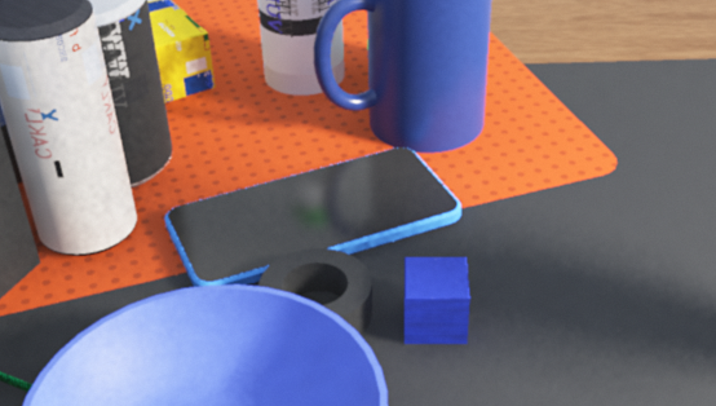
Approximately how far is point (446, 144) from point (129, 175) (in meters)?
0.189

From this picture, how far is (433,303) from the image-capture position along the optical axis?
0.449 meters

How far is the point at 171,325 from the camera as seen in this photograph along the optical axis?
0.442m

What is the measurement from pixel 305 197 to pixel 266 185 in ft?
0.085

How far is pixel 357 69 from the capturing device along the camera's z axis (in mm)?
684

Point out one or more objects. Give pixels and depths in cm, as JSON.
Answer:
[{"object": "phone", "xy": [309, 216], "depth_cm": 53.5}, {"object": "can", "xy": [60, 117], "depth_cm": 47.1}, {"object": "cube", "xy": [436, 300], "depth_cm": 44.8}, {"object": "mug", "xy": [419, 40], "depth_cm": 55.3}]

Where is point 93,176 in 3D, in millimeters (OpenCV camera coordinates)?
(-134, -13, 497)

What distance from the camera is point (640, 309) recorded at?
0.481 meters

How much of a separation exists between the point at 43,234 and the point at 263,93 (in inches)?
7.71

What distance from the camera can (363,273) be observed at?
1.572 feet

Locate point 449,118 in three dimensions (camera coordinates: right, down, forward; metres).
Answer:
(0.055, -0.051, 0.584)

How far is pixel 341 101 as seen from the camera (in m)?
0.587

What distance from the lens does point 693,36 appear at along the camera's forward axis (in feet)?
8.363

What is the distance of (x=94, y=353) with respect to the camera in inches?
16.71
